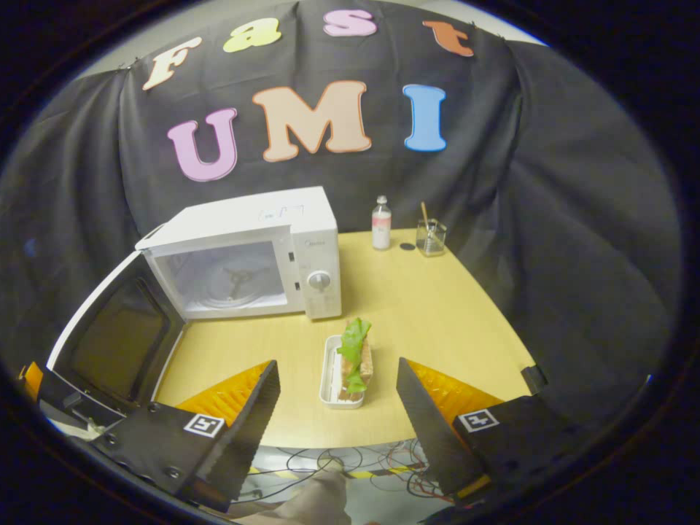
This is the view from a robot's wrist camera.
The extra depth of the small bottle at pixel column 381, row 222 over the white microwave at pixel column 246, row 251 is 101 millimetres.
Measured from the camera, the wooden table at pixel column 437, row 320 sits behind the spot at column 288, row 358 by 86 millimetres.
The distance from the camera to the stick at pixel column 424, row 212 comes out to 756 millimetres.
